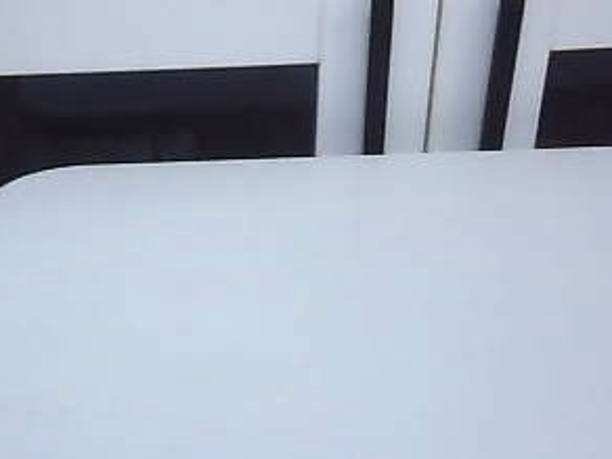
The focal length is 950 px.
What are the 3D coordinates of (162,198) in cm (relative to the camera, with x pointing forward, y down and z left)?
(50.1, -1.7, 7.6)

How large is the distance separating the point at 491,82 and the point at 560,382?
0.27 meters

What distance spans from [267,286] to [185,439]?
0.11m

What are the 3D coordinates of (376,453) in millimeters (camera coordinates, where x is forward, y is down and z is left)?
(319, 75, -23)

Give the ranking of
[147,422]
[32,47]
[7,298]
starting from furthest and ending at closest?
[32,47] > [7,298] > [147,422]

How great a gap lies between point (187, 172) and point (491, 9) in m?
0.20

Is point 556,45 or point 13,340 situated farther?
point 556,45

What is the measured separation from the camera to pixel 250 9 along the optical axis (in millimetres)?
555

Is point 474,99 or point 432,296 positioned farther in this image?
point 474,99

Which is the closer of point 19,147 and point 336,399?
point 336,399

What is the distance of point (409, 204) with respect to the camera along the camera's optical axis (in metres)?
0.50

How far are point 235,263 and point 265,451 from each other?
0.14 m

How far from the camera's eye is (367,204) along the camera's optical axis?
502 millimetres

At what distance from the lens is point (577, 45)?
601mm

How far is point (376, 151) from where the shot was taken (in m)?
0.60

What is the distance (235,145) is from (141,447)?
30.4cm

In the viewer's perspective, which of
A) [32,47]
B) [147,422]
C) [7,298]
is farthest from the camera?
[32,47]

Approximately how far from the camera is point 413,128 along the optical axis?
607mm

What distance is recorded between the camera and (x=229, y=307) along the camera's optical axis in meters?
0.40

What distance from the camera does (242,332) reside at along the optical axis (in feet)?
1.26

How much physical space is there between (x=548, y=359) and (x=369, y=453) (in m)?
0.09

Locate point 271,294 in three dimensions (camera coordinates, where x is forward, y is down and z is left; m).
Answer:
(0.413, 0.028, 0.015)

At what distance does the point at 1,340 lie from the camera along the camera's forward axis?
0.37m
